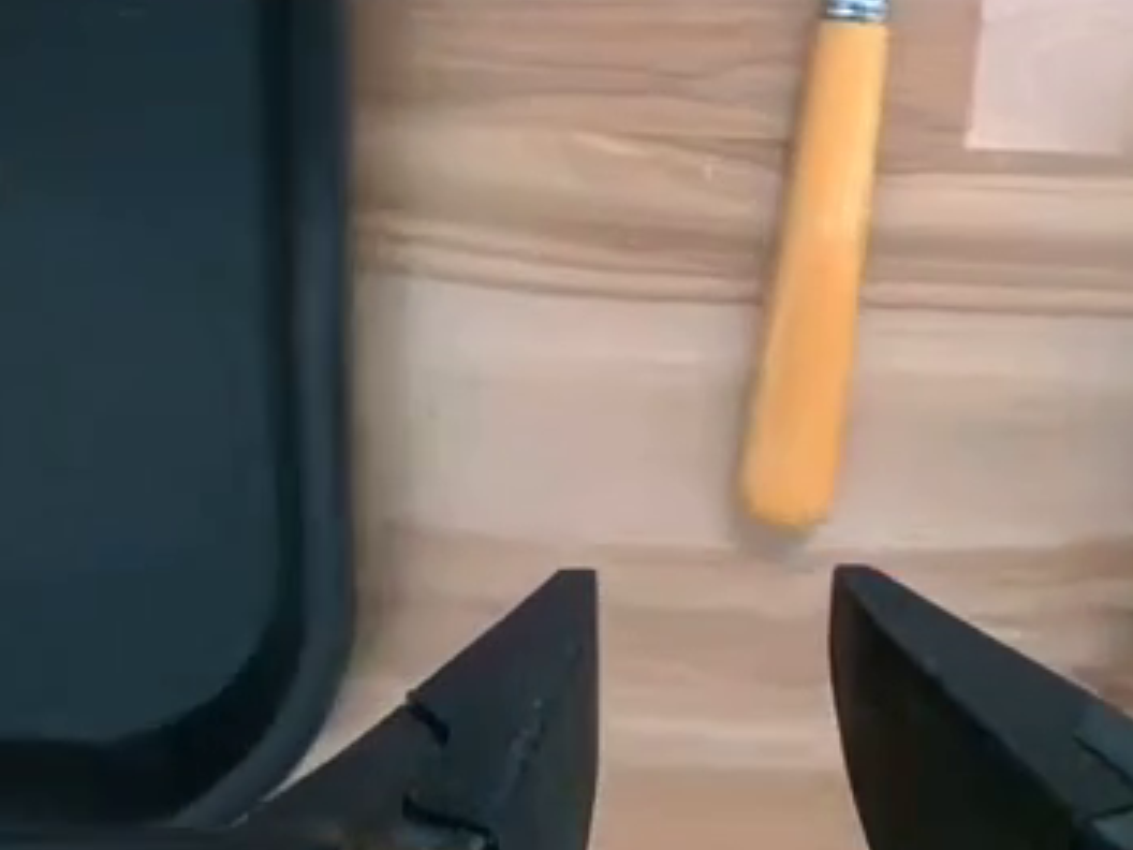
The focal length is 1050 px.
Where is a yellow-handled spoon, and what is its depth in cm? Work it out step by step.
Location: (825, 214)
Opposite edges: (789, 181), (872, 194)
Size in the image = sqrt((872 - 789)**2 + (194 - 181)**2) = 84 px
Actual size ~ 1.6 cm
Depth = focal length * actual size / size in the image = 1050 * 1.6 / 84 = 20.0 cm
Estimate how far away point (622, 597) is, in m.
0.224
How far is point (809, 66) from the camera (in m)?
0.200
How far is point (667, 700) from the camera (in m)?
0.228
